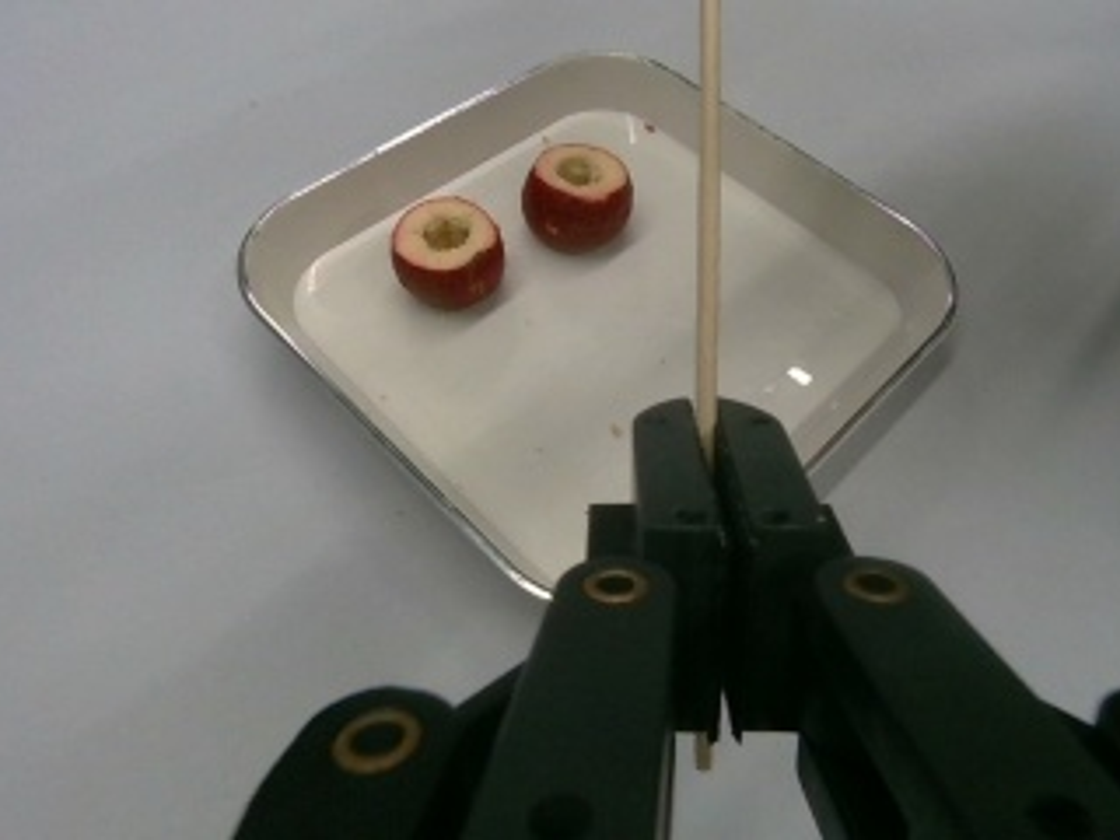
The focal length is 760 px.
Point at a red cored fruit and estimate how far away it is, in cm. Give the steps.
Location: (446, 236)
Endpoints: (448, 197), (448, 309)
Size in pixels = 309 - 197 = 112 px
True size: about 3.1 cm
Distance from the camera = focal length * true size / size in pixels = 760 * 3.1 / 112 = 21.0 cm
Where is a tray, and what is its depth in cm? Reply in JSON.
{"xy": [502, 390], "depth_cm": 19.6}
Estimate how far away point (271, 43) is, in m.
0.27
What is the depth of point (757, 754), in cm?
15.5
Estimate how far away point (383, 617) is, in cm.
16.5
